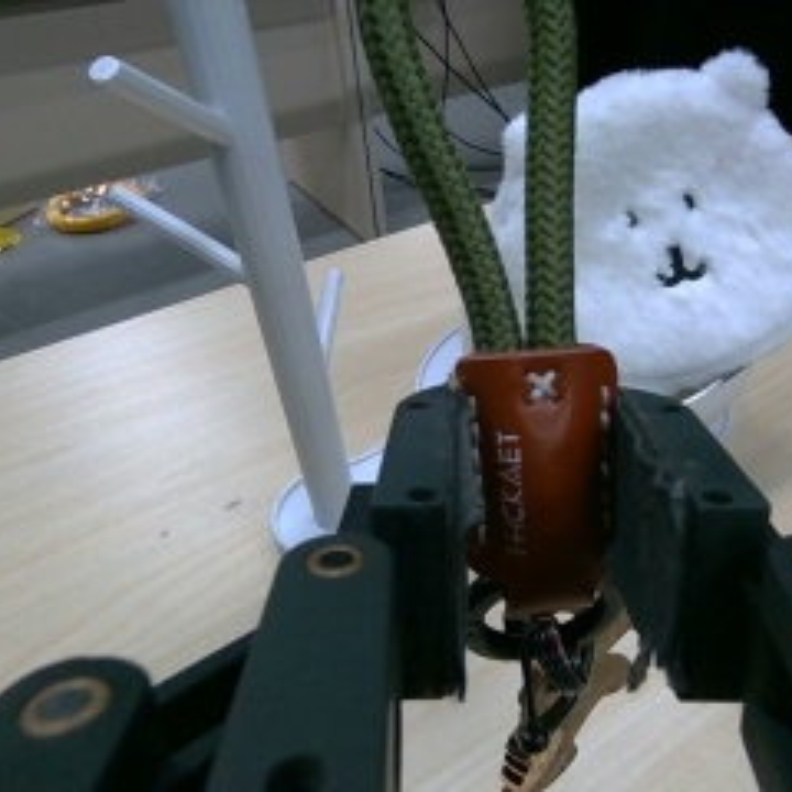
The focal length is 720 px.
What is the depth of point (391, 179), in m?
1.927
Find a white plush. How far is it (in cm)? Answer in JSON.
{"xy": [697, 222], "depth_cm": 29.4}
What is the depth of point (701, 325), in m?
0.285
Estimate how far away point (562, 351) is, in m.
0.102
